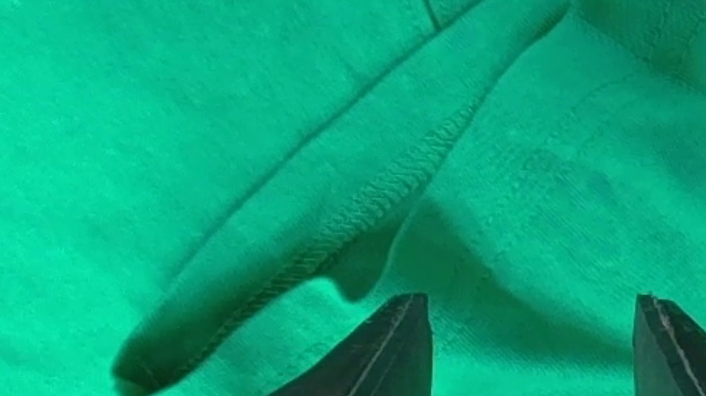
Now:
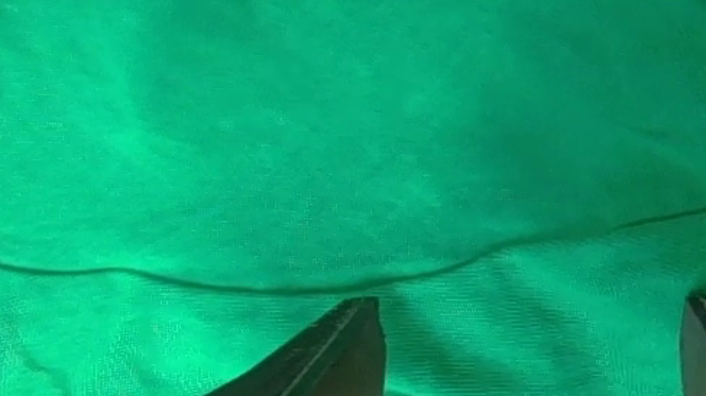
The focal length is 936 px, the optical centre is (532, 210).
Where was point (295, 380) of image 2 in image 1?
on the gripper
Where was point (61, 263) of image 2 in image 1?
out of view
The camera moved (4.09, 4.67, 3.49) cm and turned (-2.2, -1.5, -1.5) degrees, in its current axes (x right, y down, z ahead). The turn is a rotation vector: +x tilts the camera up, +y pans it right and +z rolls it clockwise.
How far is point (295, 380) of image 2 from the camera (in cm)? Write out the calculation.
In image 1: it moves with the camera, so can't triangulate
Depth ≈ 10.5 cm
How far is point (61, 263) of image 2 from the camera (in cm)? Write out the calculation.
In image 1: out of view, so can't triangulate
Depth ≈ 20.8 cm
